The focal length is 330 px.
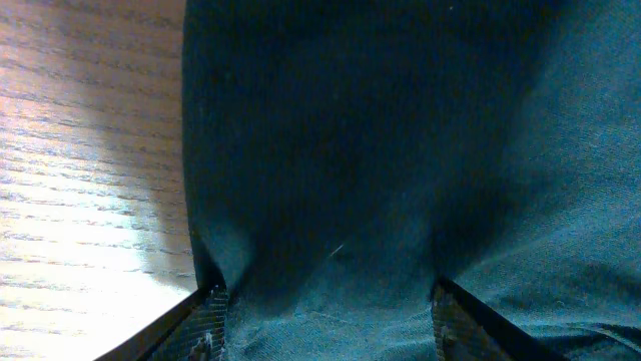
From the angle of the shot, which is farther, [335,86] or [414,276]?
[414,276]

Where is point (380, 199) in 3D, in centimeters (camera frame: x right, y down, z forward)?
(1.5, 0.5, 8.4)

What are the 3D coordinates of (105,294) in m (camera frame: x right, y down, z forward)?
(-0.061, 0.031, 0.090)

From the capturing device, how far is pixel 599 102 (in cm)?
7.6

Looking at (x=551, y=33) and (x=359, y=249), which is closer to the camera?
(x=551, y=33)

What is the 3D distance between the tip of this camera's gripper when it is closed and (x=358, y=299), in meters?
0.012

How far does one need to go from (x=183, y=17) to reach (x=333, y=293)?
0.079 metres

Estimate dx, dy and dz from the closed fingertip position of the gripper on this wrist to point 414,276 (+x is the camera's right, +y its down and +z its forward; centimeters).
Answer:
(2.8, -0.6, 0.0)

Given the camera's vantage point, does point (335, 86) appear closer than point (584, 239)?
Yes

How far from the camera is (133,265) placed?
0.087 m

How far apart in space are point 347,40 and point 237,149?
3.4cm

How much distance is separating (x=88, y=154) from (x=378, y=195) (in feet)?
0.225

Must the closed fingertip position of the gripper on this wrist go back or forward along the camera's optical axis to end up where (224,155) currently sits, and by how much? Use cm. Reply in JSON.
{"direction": "back", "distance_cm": 2.0}

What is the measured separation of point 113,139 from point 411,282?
0.086 meters

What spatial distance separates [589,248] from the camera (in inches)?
3.88

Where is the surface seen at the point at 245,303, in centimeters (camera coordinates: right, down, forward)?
(-2.2, 3.5, 9.3)

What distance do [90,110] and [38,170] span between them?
2.0 centimetres

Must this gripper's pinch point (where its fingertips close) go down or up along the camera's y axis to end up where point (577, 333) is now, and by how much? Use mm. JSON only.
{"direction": "down", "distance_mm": 21}

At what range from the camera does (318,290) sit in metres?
0.094

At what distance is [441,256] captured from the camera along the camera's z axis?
9.3cm

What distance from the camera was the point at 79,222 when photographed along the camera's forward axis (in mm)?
80

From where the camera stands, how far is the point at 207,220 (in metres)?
0.082

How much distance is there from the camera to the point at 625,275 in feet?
0.342

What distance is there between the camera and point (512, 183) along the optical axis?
84 millimetres

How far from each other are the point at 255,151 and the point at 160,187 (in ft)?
0.084
